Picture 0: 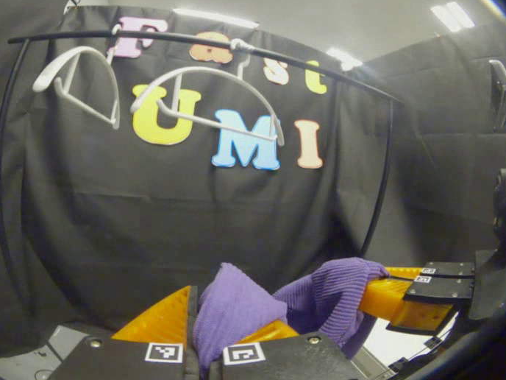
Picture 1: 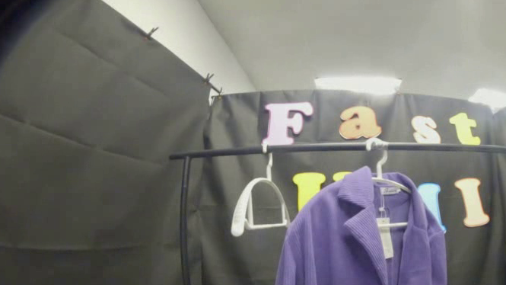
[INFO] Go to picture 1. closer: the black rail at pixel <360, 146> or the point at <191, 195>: the black rail at pixel <360, 146>
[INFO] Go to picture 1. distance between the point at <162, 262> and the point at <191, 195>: 416 millimeters
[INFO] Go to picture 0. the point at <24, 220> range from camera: 641 millimeters
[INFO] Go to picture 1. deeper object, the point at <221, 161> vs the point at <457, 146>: the point at <221, 161>
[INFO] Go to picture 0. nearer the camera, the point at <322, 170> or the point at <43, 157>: the point at <43, 157>
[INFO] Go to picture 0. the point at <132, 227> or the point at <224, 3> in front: the point at <132, 227>
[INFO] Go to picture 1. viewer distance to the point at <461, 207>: 763 millimeters
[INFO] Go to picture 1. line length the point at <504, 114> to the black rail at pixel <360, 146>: 1244 millimeters
